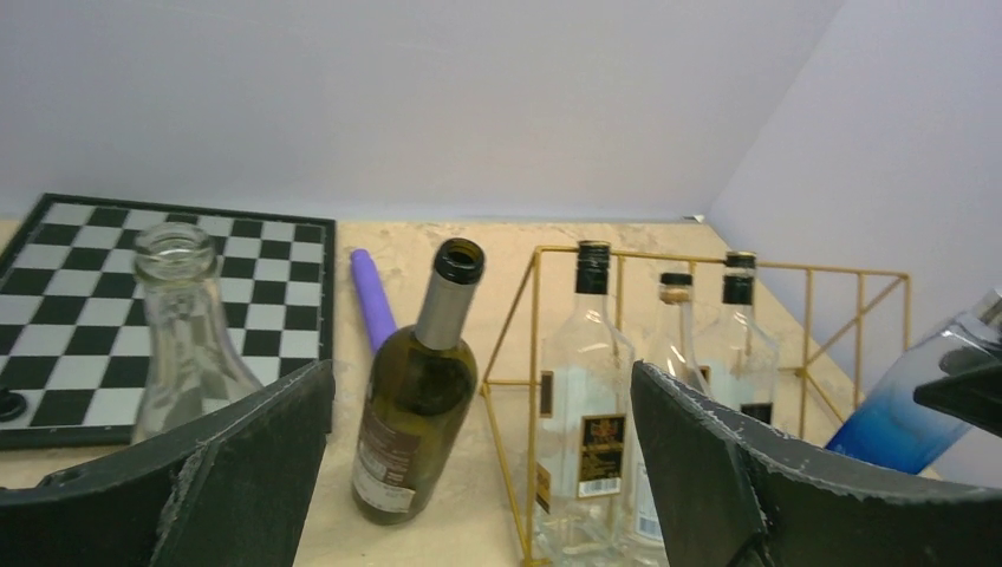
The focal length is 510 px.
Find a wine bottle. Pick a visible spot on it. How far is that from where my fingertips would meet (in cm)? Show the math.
Where the fingertips would meet: at (481, 371), depth ≈ 14.8 cm
Wine bottle: at (422, 377), depth ≈ 31.8 cm
Forward = object depth − fingertip depth = 31.8 − 14.8 = 17.0 cm
Right of the fingertips ≈ -4.6 cm
Down from the fingertips ≈ 3.2 cm
Straight-line distance = √(forward² + right² + down²) = √(17.0² + (-4.6)² + 3.2²) = 17.9 cm
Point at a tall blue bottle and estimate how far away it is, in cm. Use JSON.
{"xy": [896, 434], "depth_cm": 39.5}
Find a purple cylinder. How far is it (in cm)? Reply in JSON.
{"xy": [366, 272], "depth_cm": 61.3}
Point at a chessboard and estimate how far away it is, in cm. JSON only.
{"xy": [75, 333], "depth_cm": 45.9}
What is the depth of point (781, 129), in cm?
90.0
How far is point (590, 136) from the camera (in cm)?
80.0
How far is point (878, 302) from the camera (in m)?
0.767
